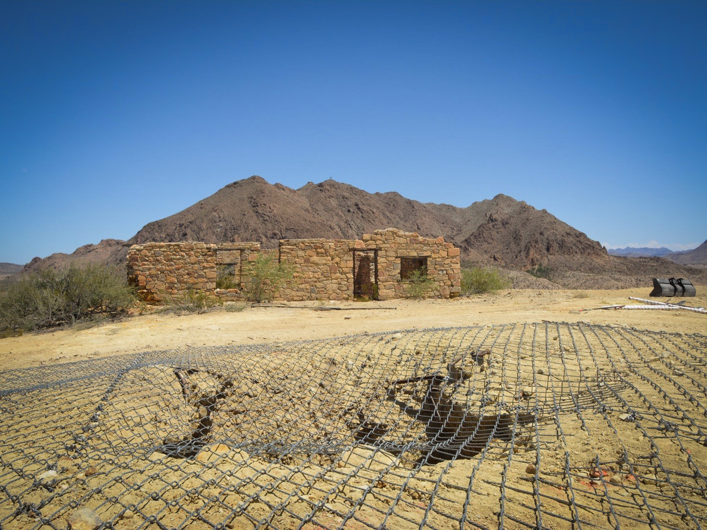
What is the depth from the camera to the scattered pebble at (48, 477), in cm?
244.4
